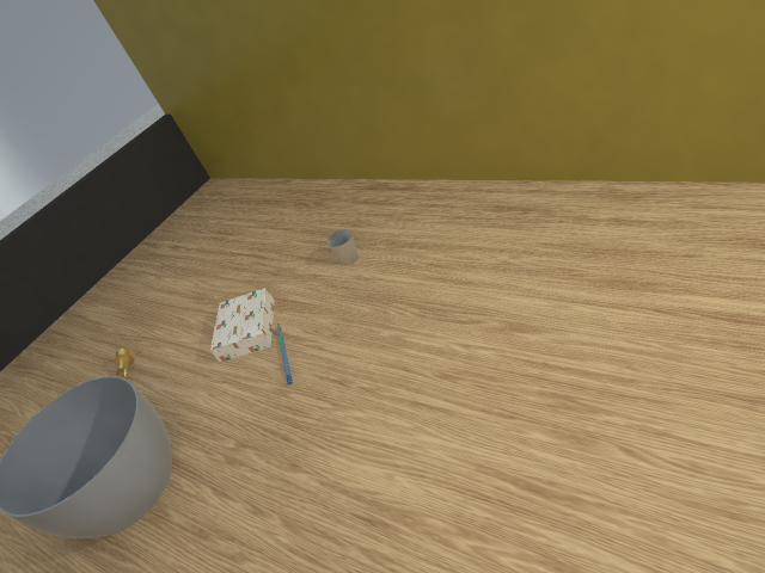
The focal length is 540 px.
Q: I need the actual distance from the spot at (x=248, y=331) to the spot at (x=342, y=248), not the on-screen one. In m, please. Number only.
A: 0.204
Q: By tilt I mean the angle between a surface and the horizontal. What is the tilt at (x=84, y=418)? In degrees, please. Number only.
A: 82
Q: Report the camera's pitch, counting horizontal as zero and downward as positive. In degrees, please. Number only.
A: 39
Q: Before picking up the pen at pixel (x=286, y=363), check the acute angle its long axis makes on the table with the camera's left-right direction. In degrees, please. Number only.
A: 73
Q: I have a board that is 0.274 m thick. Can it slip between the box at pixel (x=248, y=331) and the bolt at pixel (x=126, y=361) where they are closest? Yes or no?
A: no
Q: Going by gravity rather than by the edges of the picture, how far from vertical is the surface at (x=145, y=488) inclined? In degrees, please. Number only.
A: 15
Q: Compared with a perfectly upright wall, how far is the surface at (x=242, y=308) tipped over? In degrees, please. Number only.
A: 90
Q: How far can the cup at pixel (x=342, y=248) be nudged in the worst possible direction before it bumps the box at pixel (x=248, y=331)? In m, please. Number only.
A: 0.126
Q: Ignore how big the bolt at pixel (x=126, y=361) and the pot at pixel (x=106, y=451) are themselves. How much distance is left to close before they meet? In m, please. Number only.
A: 0.100
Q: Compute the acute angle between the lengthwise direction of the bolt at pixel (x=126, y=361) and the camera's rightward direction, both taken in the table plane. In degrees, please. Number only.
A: 76
